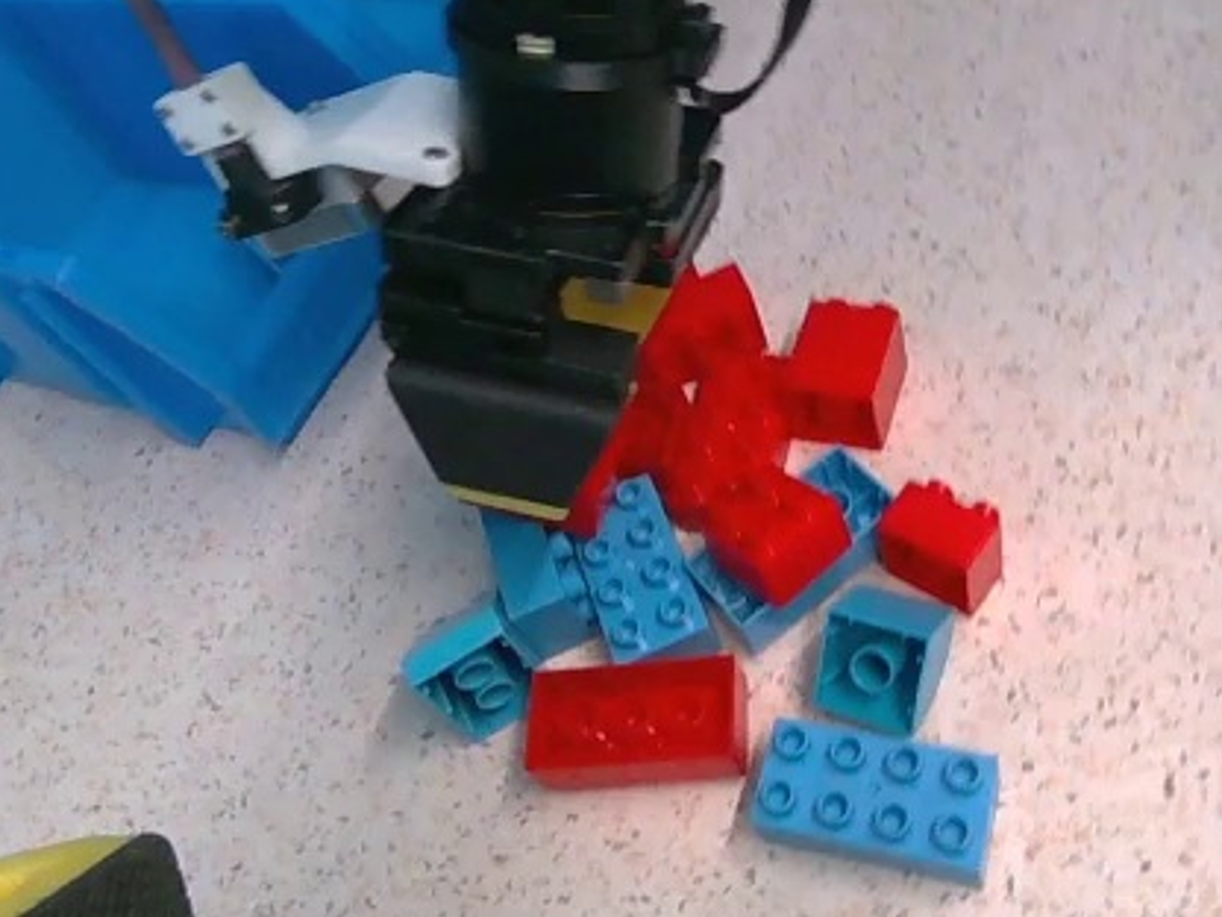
Question: Cropping slivers off the image's lower edge, which object is lost sooner, the light blue brick at pixel (465,668) or the light blue lego at pixel (903,806)?
A) the light blue lego
B) the light blue brick
Answer: A)

Question: Would lifting the light blue lego at pixel (903,806) straight up in the picture leave it on the right side of the image?
A) no
B) yes
Answer: B)

Question: In the picture, if the light blue brick at pixel (465,668) slid a little to the left, would the sideways gap between the light blue brick at pixel (465,668) and the red lego at pixel (653,721) widen?
A) yes
B) no
Answer: A)

Question: Turn the picture a quarter turn clockwise: would the light blue lego at pixel (903,806) be above or below the red lego at pixel (653,721)?
A) below
B) above
Answer: A)

Question: Tearing strips off a print of this image starting at its bottom, which of the light blue brick at pixel (465,668) or the light blue lego at pixel (903,806) is torn away first?
A) the light blue brick
B) the light blue lego
Answer: B)

